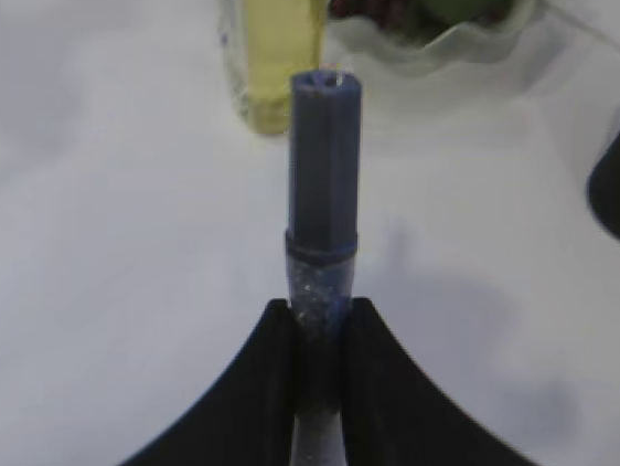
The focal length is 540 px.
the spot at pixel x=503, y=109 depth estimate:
0.41 m
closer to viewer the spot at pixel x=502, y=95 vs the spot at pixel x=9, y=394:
The spot at pixel x=9, y=394
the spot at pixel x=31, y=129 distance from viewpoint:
0.43 m
